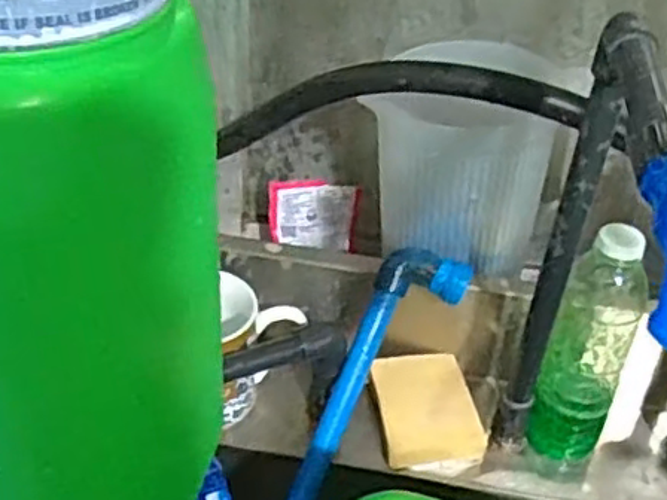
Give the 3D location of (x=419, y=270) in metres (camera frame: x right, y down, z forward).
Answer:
(0.066, 0.016, 0.662)

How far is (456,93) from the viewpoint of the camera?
2.025 ft

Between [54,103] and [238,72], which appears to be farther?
[238,72]

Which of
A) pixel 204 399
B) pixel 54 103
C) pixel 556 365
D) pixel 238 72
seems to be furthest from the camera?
pixel 238 72

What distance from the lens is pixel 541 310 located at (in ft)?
2.004

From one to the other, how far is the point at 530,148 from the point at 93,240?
387 millimetres

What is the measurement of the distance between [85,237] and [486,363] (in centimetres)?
46.1

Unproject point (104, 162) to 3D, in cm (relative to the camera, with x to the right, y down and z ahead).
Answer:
(-9.1, -3.5, 34.6)

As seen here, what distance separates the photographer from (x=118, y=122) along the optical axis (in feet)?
1.128

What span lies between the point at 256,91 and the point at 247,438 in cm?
30.9

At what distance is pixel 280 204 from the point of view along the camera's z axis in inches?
31.56

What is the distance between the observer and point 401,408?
67.6 centimetres

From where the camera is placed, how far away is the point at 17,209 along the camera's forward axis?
0.331m

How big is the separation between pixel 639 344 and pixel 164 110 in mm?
519

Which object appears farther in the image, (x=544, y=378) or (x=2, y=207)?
(x=544, y=378)

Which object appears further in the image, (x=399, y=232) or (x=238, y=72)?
(x=238, y=72)

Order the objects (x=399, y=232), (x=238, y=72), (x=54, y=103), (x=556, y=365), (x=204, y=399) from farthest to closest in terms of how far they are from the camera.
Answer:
1. (x=238, y=72)
2. (x=399, y=232)
3. (x=556, y=365)
4. (x=204, y=399)
5. (x=54, y=103)

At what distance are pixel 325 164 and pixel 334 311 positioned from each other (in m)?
0.162

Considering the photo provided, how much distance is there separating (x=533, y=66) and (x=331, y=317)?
263 millimetres

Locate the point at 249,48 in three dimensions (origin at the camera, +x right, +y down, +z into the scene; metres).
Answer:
(-0.074, -0.178, 0.761)

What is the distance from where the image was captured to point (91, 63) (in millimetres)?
330

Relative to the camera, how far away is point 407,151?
25.91 inches

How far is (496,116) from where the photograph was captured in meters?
0.617
